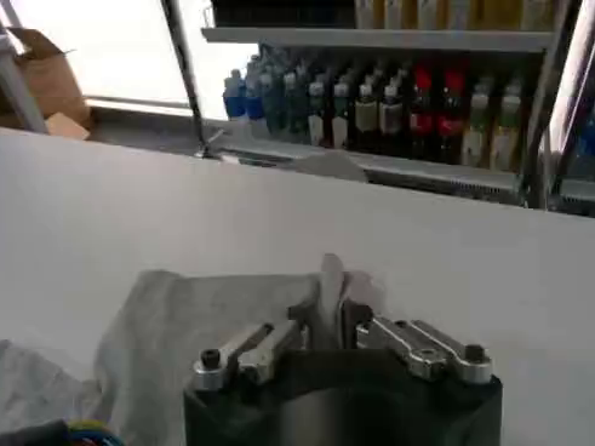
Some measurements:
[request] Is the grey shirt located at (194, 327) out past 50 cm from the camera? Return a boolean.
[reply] false
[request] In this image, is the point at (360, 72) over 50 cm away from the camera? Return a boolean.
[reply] true
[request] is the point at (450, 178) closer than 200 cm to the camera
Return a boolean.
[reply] true
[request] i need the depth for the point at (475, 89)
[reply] 97 cm
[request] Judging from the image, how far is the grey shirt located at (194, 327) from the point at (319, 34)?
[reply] 94 cm
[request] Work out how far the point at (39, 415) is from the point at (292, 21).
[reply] 105 cm
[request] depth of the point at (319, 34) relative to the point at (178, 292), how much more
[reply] 74 cm
